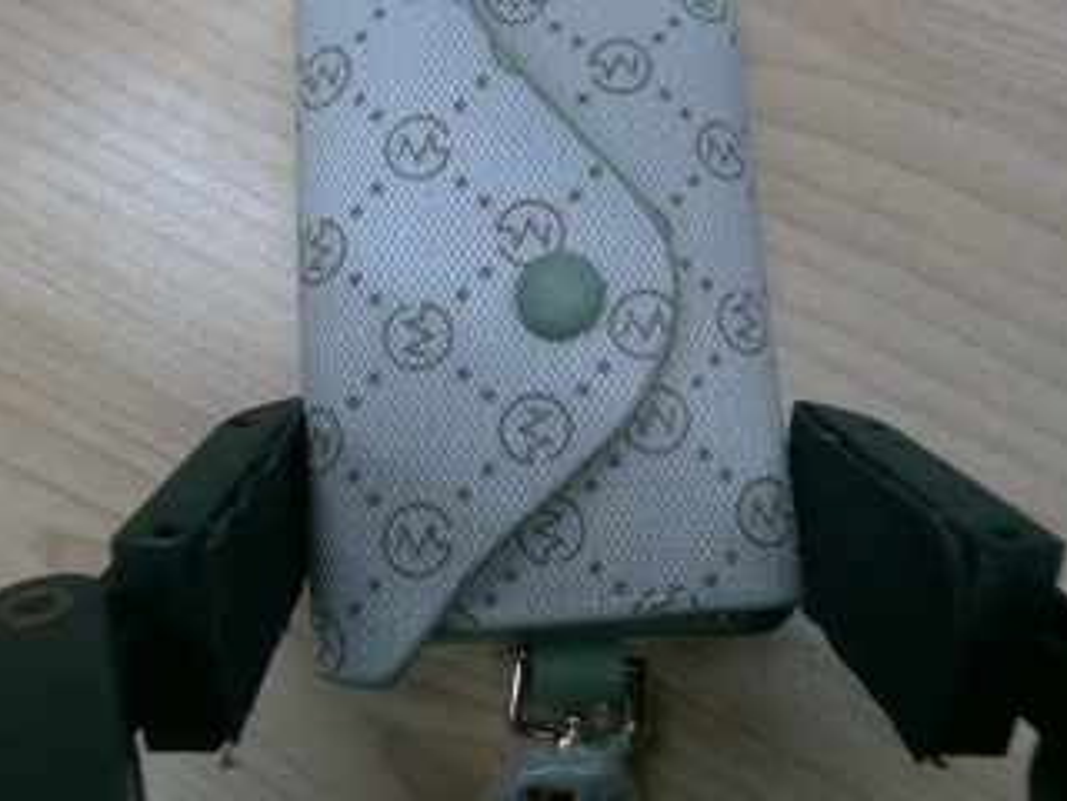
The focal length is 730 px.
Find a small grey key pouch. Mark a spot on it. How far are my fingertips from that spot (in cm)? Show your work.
Where the fingertips would meet: at (542, 442), depth ≈ 11.2 cm
Small grey key pouch: at (538, 335), depth ≈ 8.1 cm
Ahead = object depth - fingertip depth = 8.1 - 11.2 = -3.1 cm
Right of the fingertips ≈ -0.3 cm
Down from the fingertips ≈ -1.4 cm
Straight-line distance = √(ahead² + right² + down²) = √((-3.1)² + (-0.3)² + (-1.4)²) = 3.4 cm
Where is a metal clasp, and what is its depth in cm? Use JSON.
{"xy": [521, 692], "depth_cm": 9.4}
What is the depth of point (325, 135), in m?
0.08
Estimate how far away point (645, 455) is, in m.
0.09
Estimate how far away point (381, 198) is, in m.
0.08
